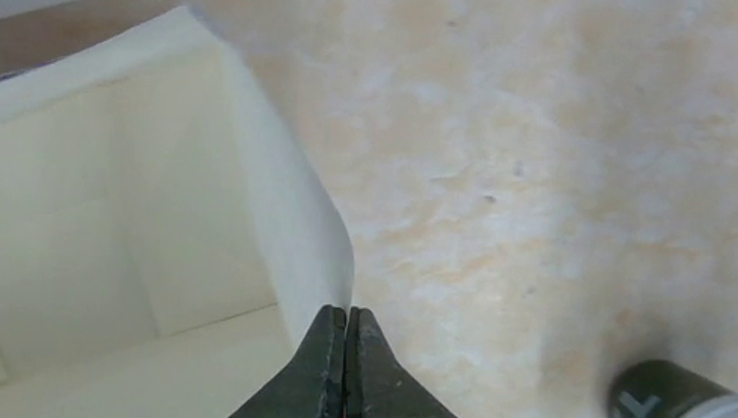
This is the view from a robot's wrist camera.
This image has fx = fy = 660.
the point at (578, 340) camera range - 44.6 centimeters.
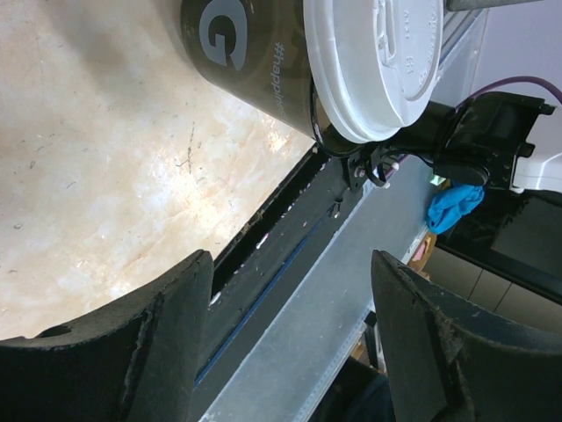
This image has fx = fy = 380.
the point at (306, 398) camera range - 67.4 centimeters.
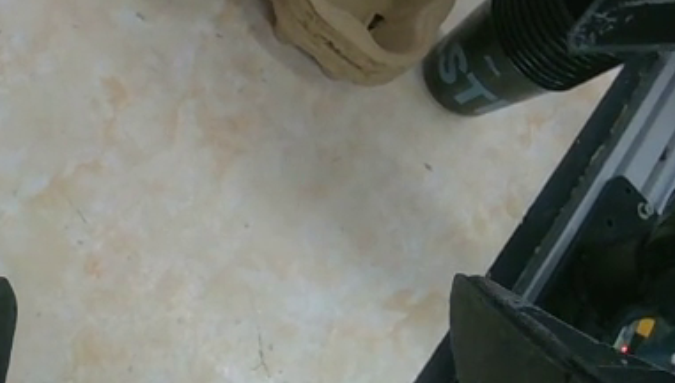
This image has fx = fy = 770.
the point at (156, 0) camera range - 50.1 centimeters.
